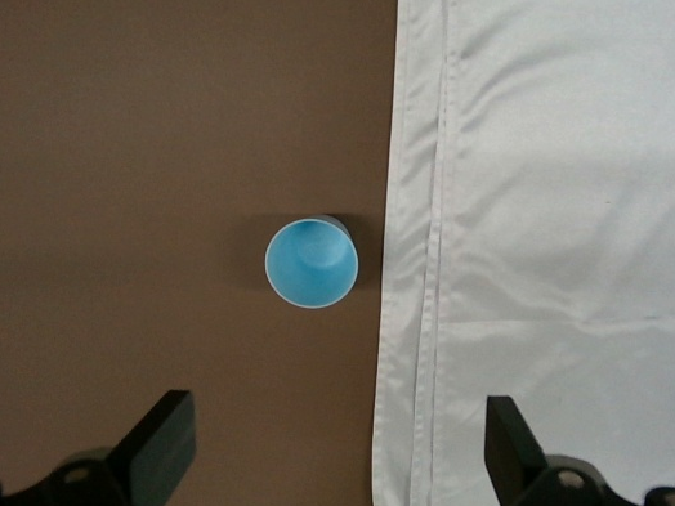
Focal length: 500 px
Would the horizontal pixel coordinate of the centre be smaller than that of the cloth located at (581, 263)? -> Yes.
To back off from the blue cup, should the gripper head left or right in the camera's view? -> Right.
